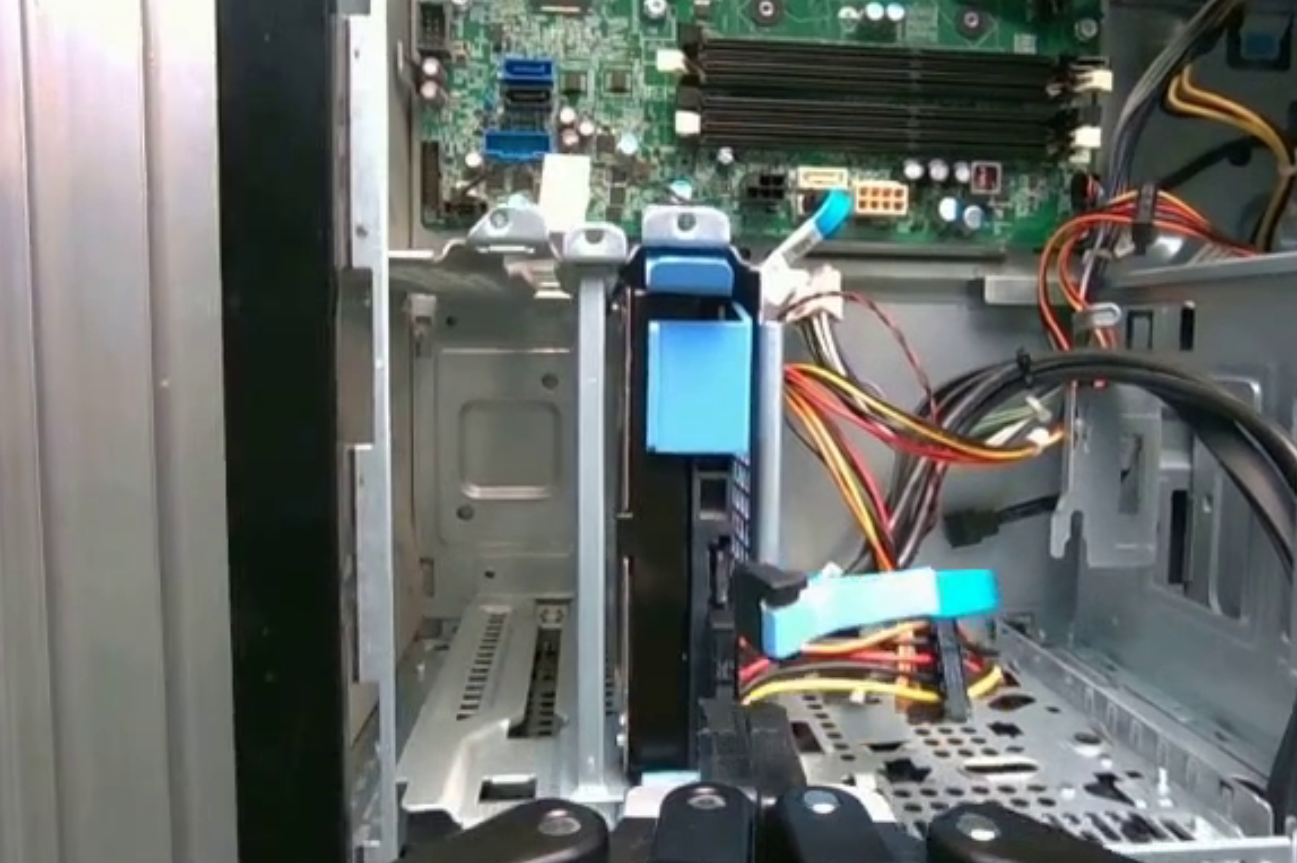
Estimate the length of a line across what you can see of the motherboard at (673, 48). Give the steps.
True size ≈ 24.4 cm
Edge pixels: (419, 48), (1099, 48)
Size in the image = 1099 - 419 = 680 px
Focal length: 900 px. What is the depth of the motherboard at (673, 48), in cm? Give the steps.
Distance from the camera = focal length · true size / size in the image = 900 · 24.4 / 680 = 32.3 cm
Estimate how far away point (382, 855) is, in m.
0.169
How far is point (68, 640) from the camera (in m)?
0.324
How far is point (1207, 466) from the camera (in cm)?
34.1
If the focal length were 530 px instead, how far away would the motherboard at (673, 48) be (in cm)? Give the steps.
Distance from the camera = focal length · true size / size in the image = 530 · 24.4 / 680 = 19.0 cm
